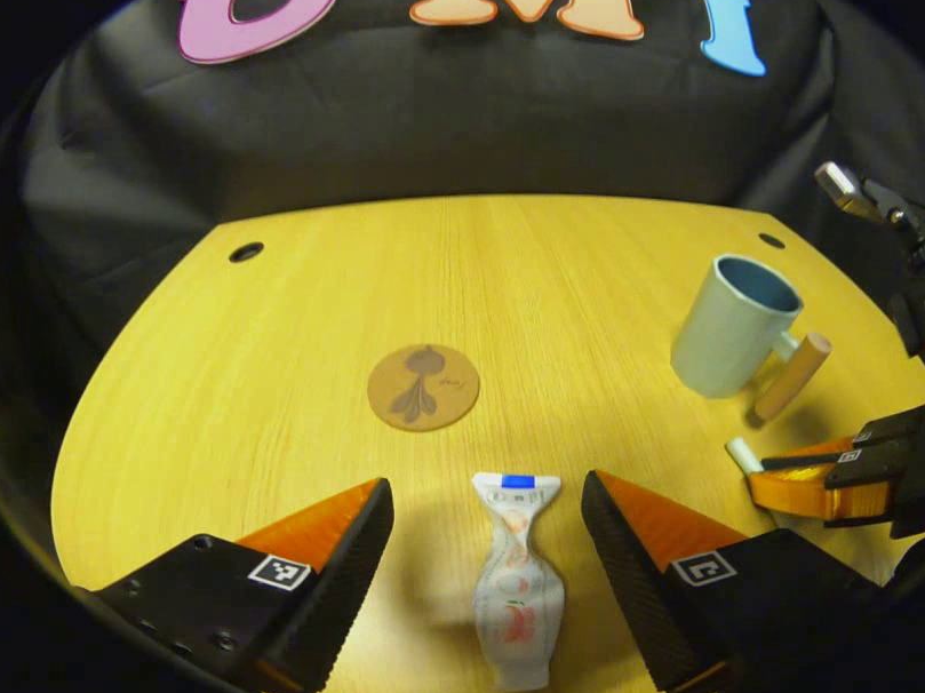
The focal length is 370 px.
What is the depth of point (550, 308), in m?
0.33
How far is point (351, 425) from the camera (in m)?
0.23
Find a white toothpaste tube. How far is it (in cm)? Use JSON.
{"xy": [519, 584], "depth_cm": 13.4}
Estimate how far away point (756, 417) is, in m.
0.23
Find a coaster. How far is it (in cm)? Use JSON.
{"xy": [423, 384], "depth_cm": 25.4}
